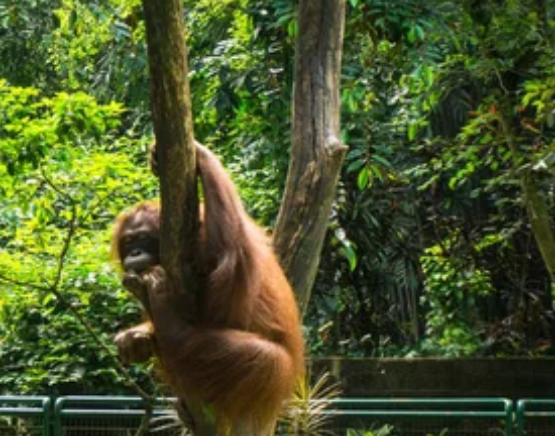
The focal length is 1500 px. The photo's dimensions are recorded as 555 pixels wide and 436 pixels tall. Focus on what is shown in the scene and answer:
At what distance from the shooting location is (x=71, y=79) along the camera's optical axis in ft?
57.2

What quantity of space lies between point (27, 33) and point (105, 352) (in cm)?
763

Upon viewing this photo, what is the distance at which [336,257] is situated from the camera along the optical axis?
1468 cm

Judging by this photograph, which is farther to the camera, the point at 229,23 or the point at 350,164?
the point at 229,23

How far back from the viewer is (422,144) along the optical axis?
14.6m

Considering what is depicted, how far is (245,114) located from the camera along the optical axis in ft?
39.7

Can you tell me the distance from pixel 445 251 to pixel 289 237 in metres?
10.4

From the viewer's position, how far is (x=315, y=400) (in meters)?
10.7

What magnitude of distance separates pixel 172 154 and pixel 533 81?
6929mm

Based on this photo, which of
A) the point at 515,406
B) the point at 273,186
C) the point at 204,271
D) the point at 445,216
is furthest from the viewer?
the point at 445,216

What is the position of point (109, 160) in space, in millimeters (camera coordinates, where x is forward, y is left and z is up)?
(11102, 1241, 428)

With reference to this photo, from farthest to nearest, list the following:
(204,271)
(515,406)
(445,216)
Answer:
(445,216) > (515,406) > (204,271)

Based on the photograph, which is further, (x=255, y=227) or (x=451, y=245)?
(x=451, y=245)

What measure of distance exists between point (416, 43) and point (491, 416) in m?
2.90

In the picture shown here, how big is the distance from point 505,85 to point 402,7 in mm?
2981

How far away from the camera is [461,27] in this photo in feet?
35.9

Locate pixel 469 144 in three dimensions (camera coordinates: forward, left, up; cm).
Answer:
(1327, -166, 64)

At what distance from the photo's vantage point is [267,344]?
4206 mm

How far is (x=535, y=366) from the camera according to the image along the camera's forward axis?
12.5 m

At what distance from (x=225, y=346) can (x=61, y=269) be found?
749 centimetres

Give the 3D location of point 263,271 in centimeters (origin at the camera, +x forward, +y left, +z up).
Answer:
(430, 4, -15)

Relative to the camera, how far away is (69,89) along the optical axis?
20241mm

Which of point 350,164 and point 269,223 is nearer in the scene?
point 350,164
